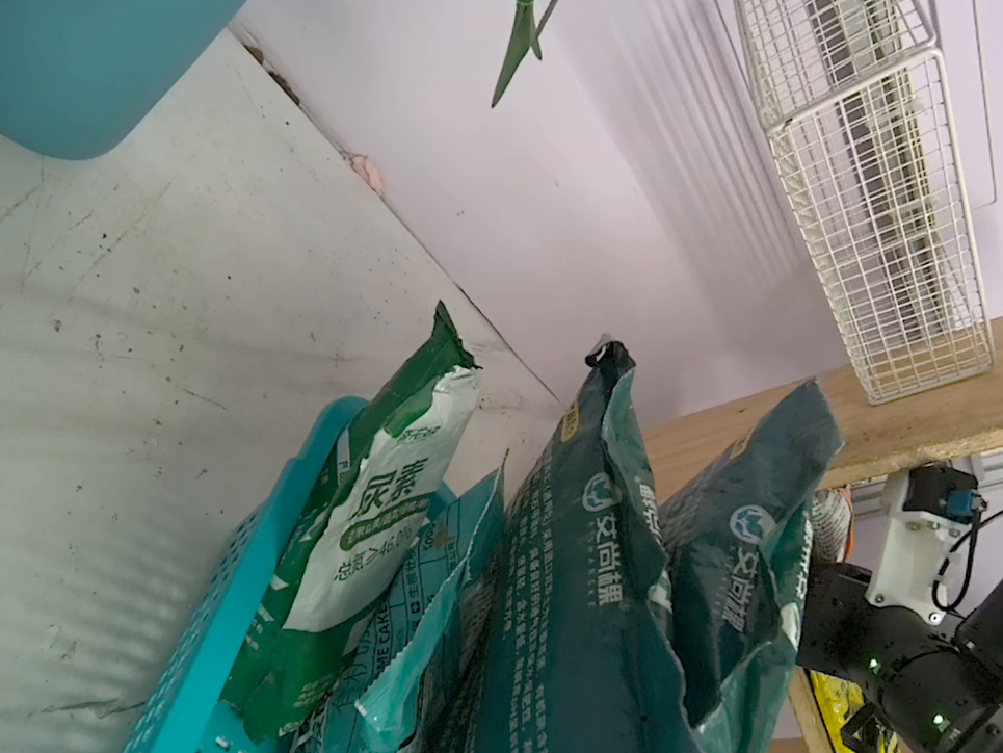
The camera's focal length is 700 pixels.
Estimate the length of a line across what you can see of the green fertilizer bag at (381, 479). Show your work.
Real size ≈ 20.9 cm
Edge pixels: (244, 724), (460, 340)
Size in pixels = √((460 - 244)² + (724 - 340)²) = 441 px
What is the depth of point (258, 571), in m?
0.284
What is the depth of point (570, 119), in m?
0.554
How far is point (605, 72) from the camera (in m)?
0.524
